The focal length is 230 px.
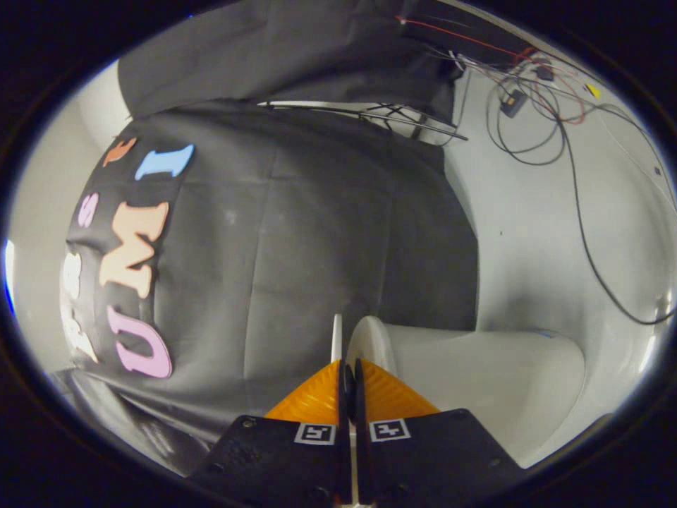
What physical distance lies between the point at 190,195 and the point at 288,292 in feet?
1.604

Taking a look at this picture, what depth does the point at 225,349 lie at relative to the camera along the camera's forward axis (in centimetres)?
53.5

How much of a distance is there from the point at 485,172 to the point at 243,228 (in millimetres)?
647

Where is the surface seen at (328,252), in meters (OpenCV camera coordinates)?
(-0.023, -0.003, 0.542)

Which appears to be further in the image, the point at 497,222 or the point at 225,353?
the point at 225,353

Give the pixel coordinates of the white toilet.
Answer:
[496, 382]

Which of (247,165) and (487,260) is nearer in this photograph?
(487,260)

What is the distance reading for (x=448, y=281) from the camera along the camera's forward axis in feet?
1.690

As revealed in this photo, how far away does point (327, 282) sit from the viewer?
0.534 metres

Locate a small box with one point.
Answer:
(513, 101)

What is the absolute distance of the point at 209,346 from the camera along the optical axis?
539mm

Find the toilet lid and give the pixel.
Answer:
[337, 333]

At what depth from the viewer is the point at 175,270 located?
0.570 meters

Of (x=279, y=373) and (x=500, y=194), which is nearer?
(x=500, y=194)

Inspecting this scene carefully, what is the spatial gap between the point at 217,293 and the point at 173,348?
0.321m

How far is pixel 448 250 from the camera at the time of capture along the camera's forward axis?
1.728ft

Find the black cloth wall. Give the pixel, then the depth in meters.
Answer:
[291,233], 0.553 meters

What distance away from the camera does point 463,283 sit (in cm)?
51.2

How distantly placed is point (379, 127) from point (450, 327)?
2.379ft

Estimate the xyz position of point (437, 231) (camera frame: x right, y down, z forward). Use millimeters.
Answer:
(251, -68, 537)

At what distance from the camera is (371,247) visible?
0.540 metres
